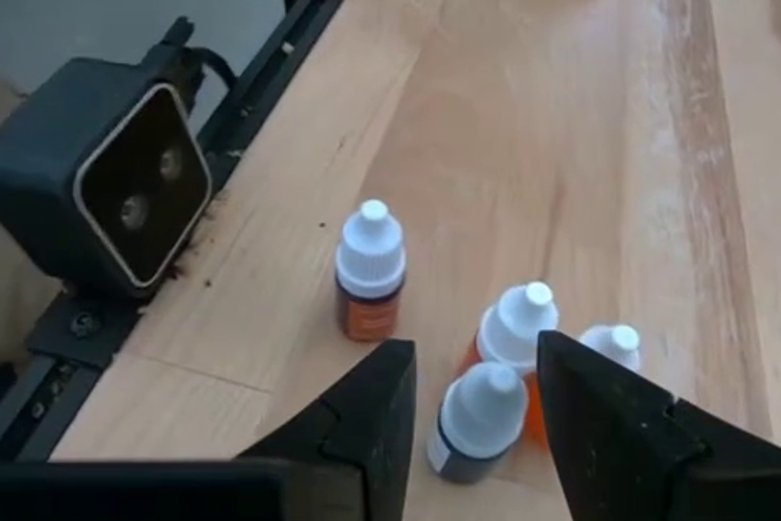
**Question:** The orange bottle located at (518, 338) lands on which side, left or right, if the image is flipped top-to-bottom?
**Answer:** right

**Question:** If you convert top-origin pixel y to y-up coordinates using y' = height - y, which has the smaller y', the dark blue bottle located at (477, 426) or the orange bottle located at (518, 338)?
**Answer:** the dark blue bottle

